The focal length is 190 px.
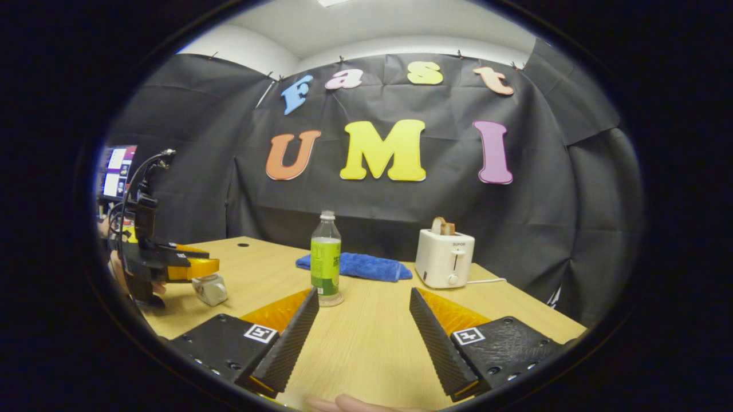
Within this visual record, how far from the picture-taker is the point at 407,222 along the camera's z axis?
68.0 cm

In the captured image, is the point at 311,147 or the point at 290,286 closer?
the point at 290,286

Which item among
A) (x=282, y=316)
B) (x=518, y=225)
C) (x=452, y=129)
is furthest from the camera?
(x=452, y=129)

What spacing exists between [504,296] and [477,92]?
39.54 inches

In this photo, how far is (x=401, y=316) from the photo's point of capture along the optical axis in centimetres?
30.7

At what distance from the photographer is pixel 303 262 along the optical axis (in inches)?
21.37

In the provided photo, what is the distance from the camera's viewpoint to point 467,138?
62.2 cm

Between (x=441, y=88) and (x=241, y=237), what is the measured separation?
4.714 ft

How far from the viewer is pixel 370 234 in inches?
28.50

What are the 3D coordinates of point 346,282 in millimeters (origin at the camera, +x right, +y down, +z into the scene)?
(-60, 226, 471)

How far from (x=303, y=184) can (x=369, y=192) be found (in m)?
0.330

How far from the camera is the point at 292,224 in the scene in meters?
0.825

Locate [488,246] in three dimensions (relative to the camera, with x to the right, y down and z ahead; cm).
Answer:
(47.0, 16.2, 59.4)

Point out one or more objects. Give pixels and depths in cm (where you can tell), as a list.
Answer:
- bottle [325,258]: 34.2 cm
- screen [117,168]
- teapot [211,289]

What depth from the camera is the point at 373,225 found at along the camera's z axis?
717 millimetres

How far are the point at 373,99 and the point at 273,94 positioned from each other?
3.141 ft

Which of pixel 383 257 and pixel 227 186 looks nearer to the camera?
pixel 383 257

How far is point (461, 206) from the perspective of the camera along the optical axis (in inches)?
24.65
